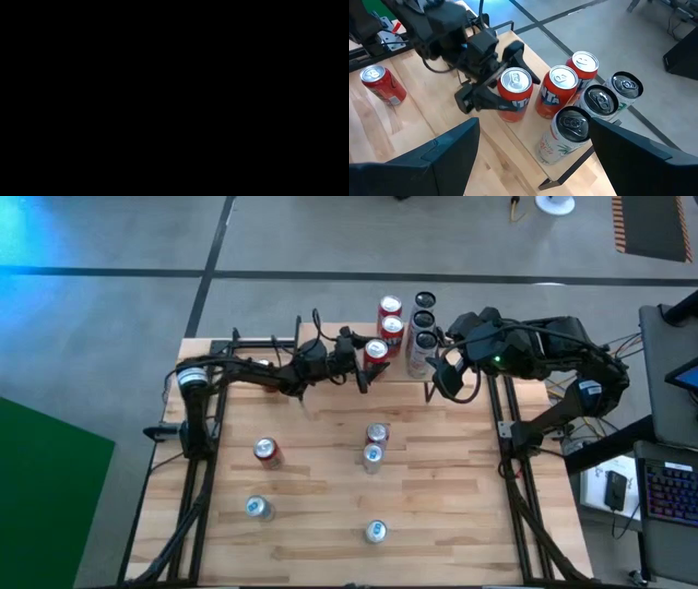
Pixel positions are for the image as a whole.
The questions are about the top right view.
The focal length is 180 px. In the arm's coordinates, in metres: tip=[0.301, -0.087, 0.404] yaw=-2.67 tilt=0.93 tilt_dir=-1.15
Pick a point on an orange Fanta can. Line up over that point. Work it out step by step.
Orange Fanta can: at (513, 92)
Where the gripper would land: (514, 190)
Gap right in the image ≈ -0.015 m
Gap up in the image ≈ 0.125 m
Image right, in the arm's axes = (cos(yaw), sin(yaw)) = (cos(-2.67), sin(-2.67)) = (-0.891, -0.454)
Image up, in the arm's axes = (-sin(yaw), cos(yaw)) = (0.454, -0.891)
Move = gap right · image right + gap up · image up = -0.015 · (-0.891, -0.454) + 0.125 · (0.454, -0.891) = (0.070, -0.105) m
Target = tip + move = (0.301, -0.087) + (0.070, -0.105) = (0.371, -0.192) m
Distance to move = √(0.070² + (-0.105)²) = 0.126 m
Lined up before the move (within 0.02 m)? 0.126 ≥ 0.02, so no
